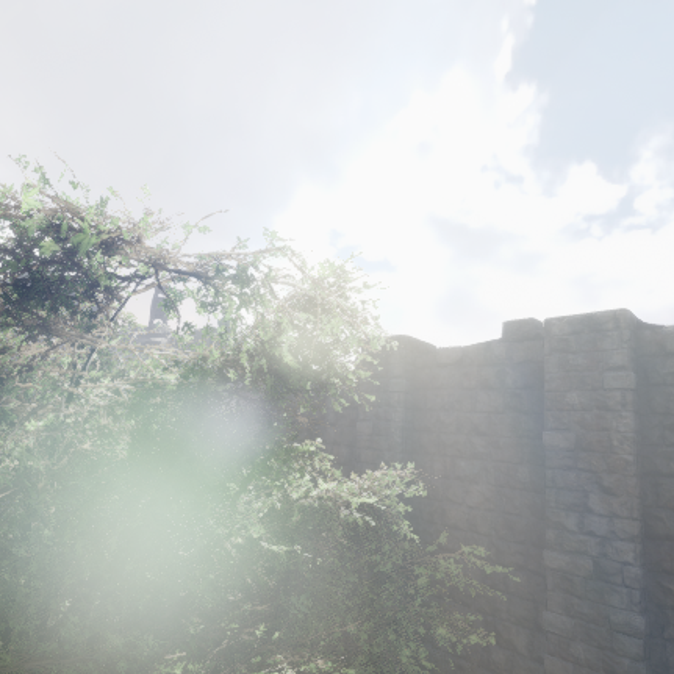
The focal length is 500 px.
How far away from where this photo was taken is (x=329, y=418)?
13295 millimetres

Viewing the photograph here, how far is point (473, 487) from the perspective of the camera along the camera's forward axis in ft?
33.4

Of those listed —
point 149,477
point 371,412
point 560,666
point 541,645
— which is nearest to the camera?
point 149,477

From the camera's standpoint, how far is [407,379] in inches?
455

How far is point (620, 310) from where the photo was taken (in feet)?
29.3

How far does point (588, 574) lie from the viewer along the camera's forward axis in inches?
321

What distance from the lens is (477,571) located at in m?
9.70

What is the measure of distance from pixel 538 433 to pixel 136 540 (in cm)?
780

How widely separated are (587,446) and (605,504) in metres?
0.93

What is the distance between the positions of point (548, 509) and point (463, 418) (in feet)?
8.02

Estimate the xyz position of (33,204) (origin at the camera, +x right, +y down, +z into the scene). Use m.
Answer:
(-1.25, -0.54, 1.97)

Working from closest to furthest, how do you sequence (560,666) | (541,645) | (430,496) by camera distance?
(560,666), (541,645), (430,496)

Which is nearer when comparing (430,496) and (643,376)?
(643,376)

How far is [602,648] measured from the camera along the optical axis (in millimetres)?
7802

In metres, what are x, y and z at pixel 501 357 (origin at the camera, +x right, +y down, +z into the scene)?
(3.20, 0.48, 10.49)

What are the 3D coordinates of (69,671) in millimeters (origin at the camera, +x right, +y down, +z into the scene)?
(-1627, 2054, 2703)

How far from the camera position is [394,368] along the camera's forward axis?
11693 mm

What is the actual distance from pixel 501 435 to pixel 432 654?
15.1ft

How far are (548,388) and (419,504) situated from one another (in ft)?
11.9

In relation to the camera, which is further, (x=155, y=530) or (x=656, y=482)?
(x=656, y=482)

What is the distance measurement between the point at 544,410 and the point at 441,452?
2402 mm

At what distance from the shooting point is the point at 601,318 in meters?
9.07

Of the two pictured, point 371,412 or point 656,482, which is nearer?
point 656,482
